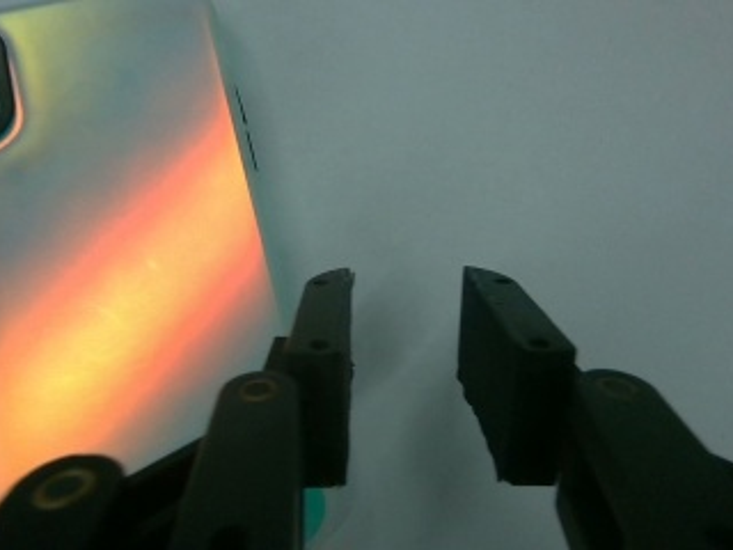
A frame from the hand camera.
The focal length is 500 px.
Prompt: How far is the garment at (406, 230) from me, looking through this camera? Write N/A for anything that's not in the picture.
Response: N/A

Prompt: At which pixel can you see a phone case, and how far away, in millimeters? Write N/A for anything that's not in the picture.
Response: (97, 276), 119 mm

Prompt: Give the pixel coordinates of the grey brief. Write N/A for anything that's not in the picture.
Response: N/A

